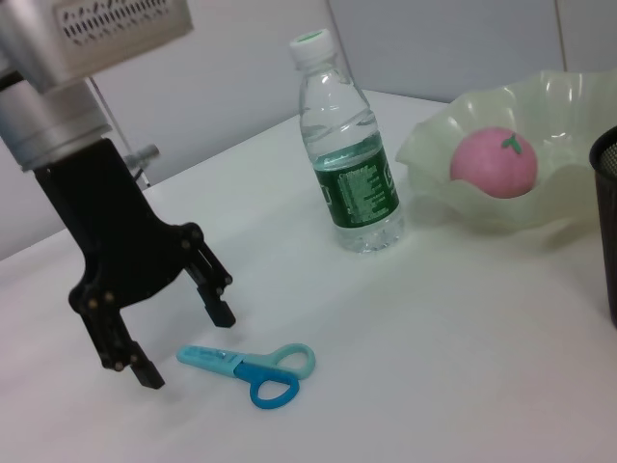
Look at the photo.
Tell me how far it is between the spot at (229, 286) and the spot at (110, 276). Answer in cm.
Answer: About 18.9 cm, straight-line.
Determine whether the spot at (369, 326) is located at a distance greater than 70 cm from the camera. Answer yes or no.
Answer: no
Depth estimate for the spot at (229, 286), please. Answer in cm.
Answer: Depth: 51.8 cm.
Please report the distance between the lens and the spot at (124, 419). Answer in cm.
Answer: The spot at (124, 419) sits about 40.9 cm away.
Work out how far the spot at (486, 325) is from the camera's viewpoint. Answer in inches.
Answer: Maybe 14.6 in.
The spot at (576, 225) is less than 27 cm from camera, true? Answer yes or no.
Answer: no
